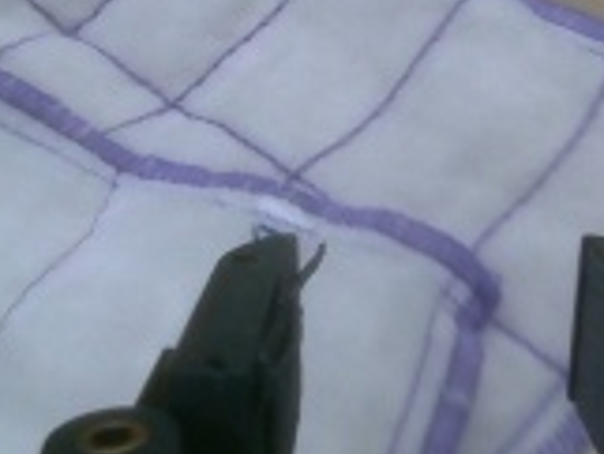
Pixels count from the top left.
Out of point (279, 388) and point (320, 298), which is closer in?
point (279, 388)
Point (440, 61) — depth?
216 mm
the camera and point (422, 410) less than 200 mm apart? Answer yes or no.
yes
Work out how far point (249, 95) is from the camera's viewpoint.
214 mm
